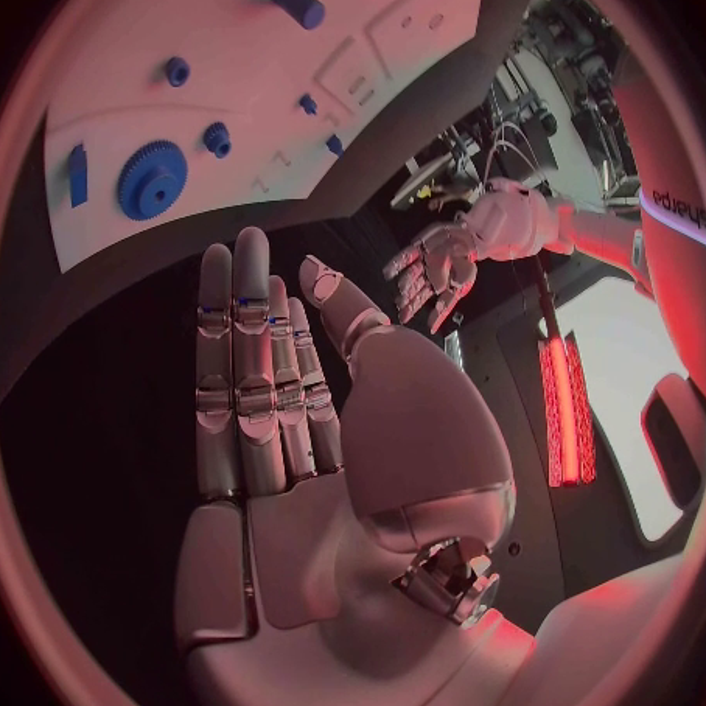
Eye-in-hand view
- the surface at (465, 143) distance from lens: 1.002 m
- proximity winner the surface at (216, 182) vs the surface at (206, 159): the surface at (206, 159)
- the surface at (290, 210) minus the surface at (192, 185) depth: 0.243 m
- measured depth of the surface at (188, 162): 0.122 m
